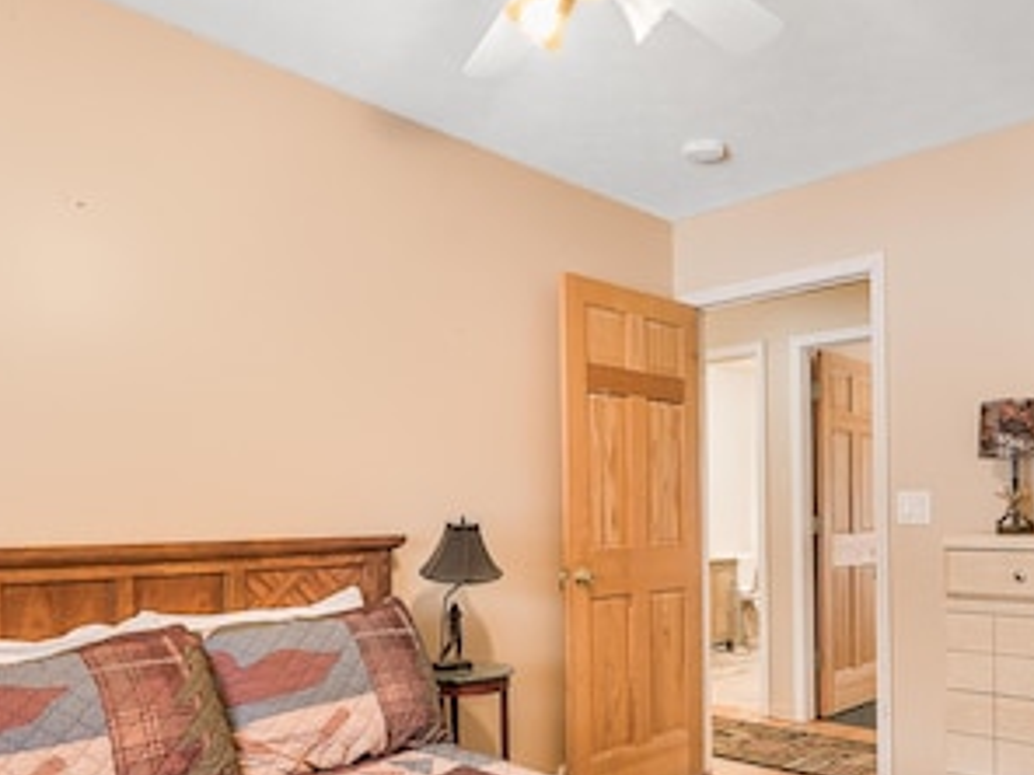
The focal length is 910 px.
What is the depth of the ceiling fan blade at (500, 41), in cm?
199.2
